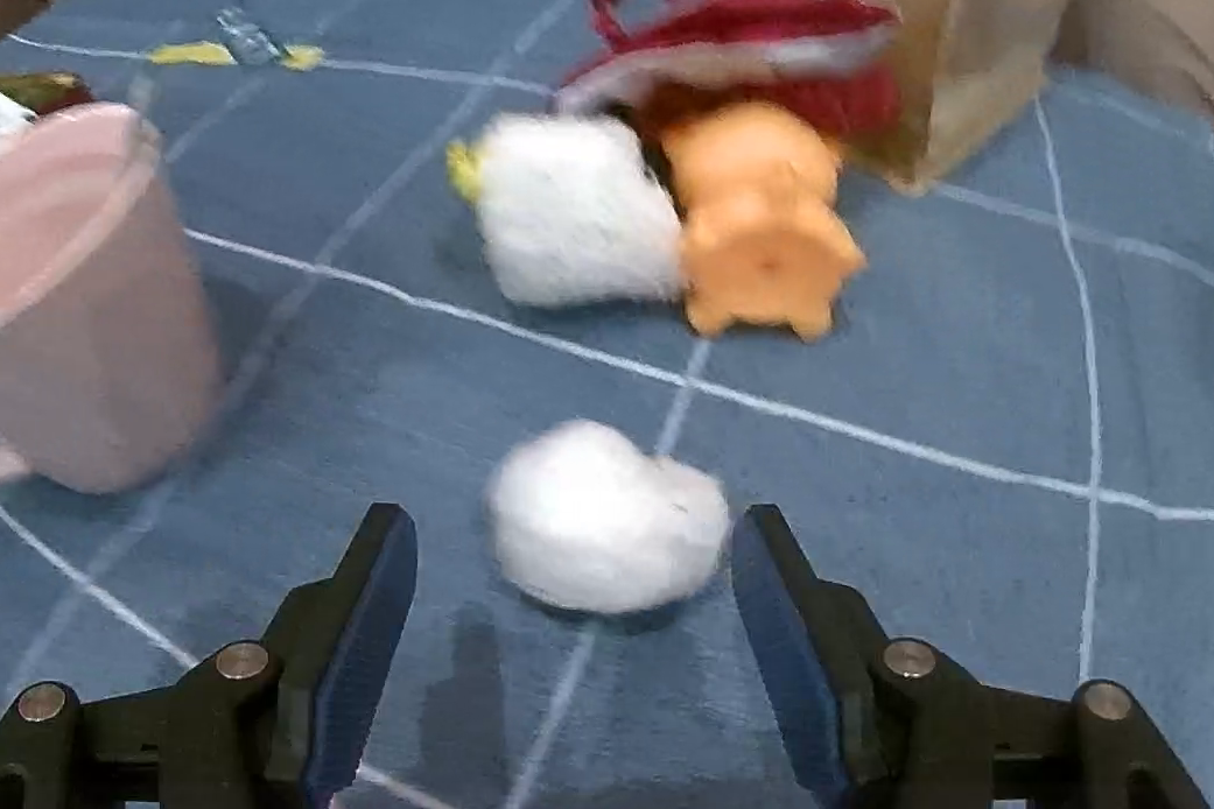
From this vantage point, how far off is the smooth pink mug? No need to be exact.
Somewhere near 0.12 m.
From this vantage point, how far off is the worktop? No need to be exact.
Somewhere near 0.20 m.
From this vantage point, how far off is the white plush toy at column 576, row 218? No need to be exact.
Somewhere near 0.18 m.
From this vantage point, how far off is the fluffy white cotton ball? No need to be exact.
Somewhere near 0.13 m.
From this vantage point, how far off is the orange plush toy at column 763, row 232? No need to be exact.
Somewhere near 0.18 m.
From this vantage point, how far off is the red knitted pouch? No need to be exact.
Somewhere near 0.19 m.
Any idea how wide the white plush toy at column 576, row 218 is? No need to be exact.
About 0.05 m across.
